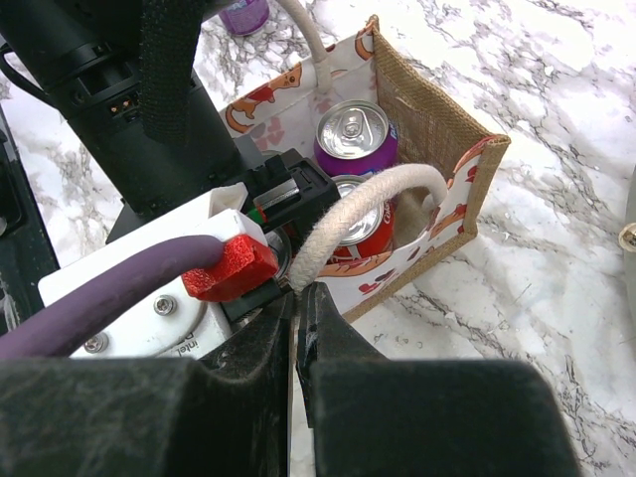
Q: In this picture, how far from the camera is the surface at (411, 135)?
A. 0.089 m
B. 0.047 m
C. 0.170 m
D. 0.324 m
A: D
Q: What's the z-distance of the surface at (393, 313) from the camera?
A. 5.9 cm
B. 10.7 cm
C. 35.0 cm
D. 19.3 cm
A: C
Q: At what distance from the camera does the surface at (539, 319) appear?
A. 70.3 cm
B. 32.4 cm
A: B
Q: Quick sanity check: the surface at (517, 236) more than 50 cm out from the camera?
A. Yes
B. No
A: B
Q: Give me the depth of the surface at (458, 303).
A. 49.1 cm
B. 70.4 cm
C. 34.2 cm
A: C
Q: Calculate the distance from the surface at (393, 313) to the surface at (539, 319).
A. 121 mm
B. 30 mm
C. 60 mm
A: A
